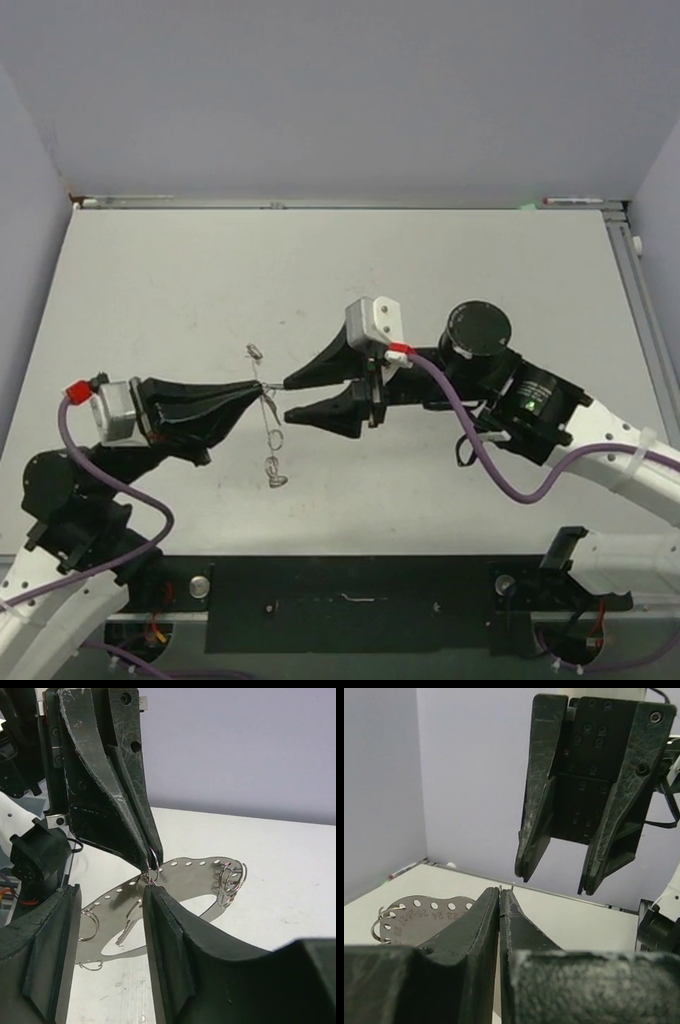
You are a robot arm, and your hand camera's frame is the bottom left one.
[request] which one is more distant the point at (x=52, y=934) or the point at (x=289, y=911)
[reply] point at (x=289, y=911)
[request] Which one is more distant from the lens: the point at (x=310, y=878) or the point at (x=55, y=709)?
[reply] point at (x=310, y=878)
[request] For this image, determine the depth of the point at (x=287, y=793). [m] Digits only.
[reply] 0.777
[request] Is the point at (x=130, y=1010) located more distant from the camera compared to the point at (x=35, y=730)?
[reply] yes
